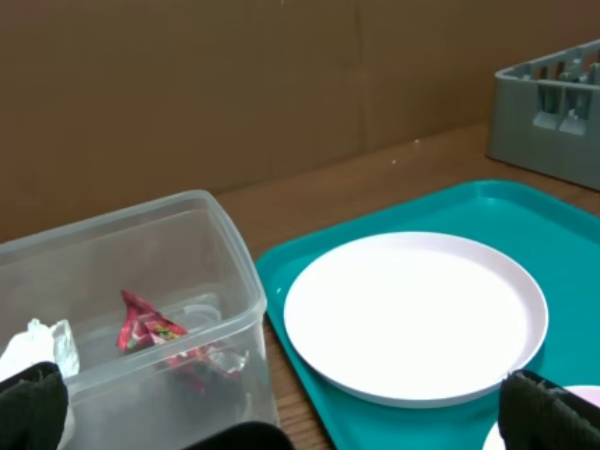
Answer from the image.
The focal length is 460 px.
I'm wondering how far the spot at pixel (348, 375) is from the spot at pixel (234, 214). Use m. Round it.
0.31 m
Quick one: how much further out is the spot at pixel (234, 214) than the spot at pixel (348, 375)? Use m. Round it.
0.26 m
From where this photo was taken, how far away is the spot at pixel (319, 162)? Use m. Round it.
0.66 m
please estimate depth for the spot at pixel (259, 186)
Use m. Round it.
0.63 m
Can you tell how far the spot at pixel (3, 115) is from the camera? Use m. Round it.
0.50 m
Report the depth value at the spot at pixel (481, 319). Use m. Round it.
0.33 m
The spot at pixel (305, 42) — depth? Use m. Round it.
0.58 m
